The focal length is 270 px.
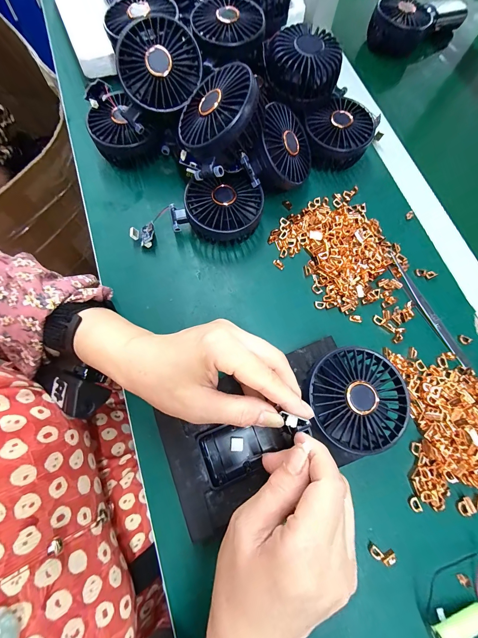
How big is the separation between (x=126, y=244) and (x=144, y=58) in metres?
0.191

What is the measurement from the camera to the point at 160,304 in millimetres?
301

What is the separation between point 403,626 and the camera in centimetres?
23.5

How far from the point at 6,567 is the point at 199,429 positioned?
13.8 centimetres

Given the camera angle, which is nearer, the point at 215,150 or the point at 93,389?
the point at 93,389

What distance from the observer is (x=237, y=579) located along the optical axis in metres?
0.151

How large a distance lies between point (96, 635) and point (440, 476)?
1.000 ft

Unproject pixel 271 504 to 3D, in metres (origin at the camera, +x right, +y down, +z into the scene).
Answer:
(0.019, 0.111, 0.164)

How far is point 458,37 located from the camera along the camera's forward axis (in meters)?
0.656

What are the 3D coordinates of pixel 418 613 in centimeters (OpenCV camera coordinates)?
(15.2, 24.9, 23.5)

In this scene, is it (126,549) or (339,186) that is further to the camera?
(339,186)

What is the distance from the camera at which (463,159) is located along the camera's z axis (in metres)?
0.907

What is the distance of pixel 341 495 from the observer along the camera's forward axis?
15.7 cm

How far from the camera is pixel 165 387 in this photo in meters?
0.183

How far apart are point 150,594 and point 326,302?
0.362 meters

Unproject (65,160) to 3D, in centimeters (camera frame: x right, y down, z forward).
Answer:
(-31.9, -29.2, 49.0)

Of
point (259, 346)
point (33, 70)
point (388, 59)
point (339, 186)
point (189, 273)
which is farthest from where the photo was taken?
point (33, 70)

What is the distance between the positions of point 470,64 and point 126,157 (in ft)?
3.076

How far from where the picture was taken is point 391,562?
0.801 ft

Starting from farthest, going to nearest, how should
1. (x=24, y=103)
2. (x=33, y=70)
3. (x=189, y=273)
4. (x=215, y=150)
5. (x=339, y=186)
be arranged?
(x=24, y=103) > (x=33, y=70) > (x=339, y=186) > (x=189, y=273) > (x=215, y=150)

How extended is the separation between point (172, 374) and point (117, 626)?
7.42 inches

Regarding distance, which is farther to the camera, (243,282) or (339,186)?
(339,186)

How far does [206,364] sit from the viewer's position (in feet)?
0.581
